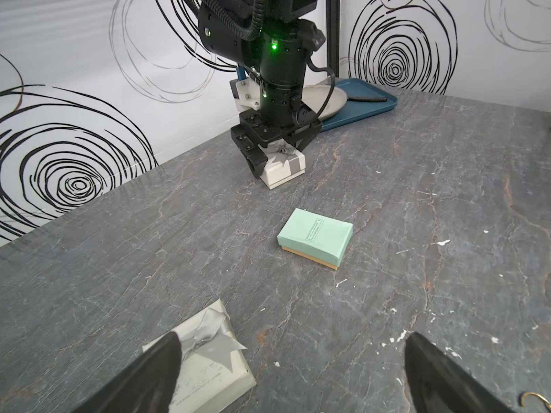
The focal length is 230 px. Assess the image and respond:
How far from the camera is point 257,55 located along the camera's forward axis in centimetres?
28.3

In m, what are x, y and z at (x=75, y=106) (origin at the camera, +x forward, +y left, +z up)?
(0.452, 0.360, 0.170)

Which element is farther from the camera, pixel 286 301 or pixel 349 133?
pixel 349 133

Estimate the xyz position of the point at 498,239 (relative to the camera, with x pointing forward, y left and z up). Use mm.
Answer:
(254, -266, -36)

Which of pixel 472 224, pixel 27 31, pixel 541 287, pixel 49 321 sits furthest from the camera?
pixel 27 31

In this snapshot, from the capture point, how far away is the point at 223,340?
0.202 m

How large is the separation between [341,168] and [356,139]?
10.0 centimetres

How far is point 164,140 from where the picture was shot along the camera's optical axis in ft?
1.841

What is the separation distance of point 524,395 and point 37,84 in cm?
71.2

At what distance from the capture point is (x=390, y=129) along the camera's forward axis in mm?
465

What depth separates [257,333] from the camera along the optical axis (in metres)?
0.240

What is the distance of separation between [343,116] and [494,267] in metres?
0.401

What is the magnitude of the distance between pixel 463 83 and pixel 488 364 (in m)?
0.607

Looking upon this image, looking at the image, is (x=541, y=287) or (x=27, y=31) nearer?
(x=541, y=287)

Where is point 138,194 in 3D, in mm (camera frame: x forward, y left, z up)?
(463, 257, 21)

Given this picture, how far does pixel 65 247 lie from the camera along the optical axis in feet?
1.295

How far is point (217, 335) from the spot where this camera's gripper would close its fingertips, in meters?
0.136

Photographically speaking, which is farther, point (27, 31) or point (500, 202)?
point (27, 31)

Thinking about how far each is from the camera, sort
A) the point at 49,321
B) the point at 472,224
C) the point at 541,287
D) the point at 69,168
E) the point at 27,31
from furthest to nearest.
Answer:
1. the point at 69,168
2. the point at 27,31
3. the point at 49,321
4. the point at 472,224
5. the point at 541,287

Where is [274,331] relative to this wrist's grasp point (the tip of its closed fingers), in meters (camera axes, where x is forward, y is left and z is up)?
(0.143, 0.008, -0.069)

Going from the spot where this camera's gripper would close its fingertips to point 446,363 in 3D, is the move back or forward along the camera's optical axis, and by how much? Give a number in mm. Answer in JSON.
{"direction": "back", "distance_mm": 25}

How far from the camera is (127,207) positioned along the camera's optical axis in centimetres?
44.0

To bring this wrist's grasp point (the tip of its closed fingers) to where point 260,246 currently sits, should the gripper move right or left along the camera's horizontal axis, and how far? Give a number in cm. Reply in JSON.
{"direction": "left", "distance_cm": 2.8}

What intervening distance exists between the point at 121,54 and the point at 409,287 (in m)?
0.597

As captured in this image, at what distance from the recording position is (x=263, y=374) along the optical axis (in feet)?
0.700

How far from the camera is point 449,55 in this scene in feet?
1.733

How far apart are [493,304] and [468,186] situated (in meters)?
0.177
